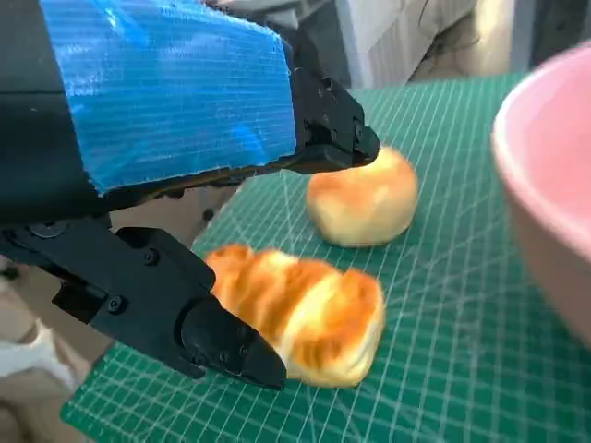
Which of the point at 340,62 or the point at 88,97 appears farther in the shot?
the point at 340,62

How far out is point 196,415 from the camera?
186 mm

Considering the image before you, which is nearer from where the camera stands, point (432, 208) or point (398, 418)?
point (398, 418)

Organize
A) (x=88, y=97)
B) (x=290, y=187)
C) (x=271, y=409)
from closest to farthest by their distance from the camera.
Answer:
1. (x=88, y=97)
2. (x=271, y=409)
3. (x=290, y=187)

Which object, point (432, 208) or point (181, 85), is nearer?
point (181, 85)

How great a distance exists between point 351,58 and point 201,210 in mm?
874

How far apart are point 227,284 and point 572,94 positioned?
19.7 cm

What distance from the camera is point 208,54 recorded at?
0.063m

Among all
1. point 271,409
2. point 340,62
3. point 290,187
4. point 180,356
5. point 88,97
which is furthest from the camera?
point 340,62

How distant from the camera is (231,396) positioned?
190 millimetres

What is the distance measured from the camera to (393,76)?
5.846ft

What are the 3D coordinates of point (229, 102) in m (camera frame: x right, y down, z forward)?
(-0.012, -0.023, 0.068)

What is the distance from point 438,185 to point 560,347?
140 millimetres

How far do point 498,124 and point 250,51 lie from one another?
11.6cm

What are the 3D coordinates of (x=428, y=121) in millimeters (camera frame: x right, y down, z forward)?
(131, -100, 351)

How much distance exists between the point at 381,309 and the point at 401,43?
1.966 m

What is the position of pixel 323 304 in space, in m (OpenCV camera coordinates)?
(0.014, 0.038, 0.169)

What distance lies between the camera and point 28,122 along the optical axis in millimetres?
47

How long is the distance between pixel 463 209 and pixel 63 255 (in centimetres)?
24.2

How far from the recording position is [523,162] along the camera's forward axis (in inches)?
6.35

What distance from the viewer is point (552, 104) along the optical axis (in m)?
0.173

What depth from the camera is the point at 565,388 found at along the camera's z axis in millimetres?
152

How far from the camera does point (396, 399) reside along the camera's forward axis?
16.7cm
